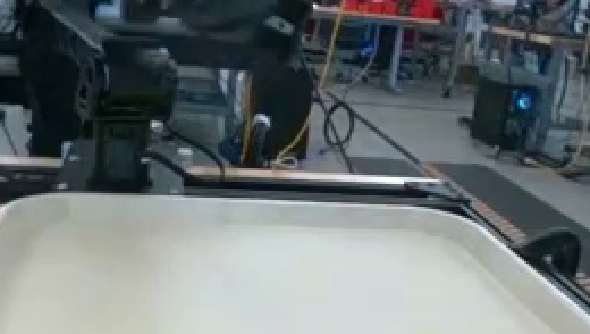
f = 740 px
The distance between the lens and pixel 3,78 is 1.132m.
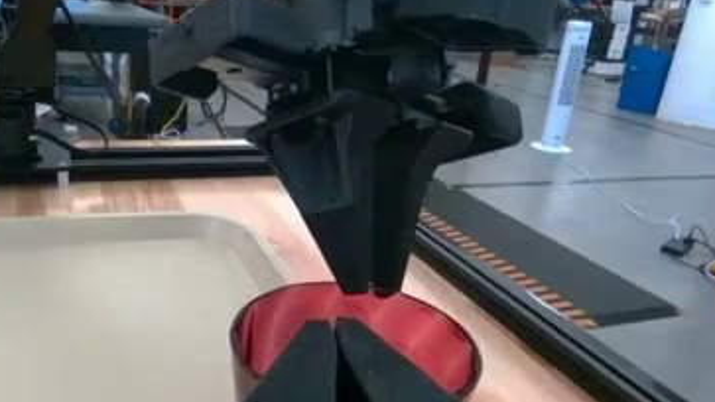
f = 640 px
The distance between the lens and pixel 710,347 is 2.388m.
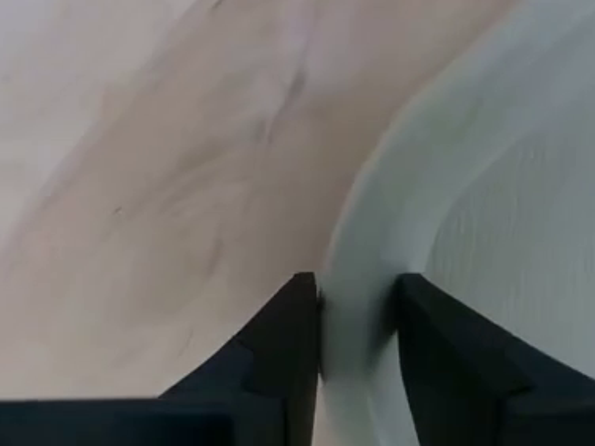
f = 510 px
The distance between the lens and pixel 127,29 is 0.116m.
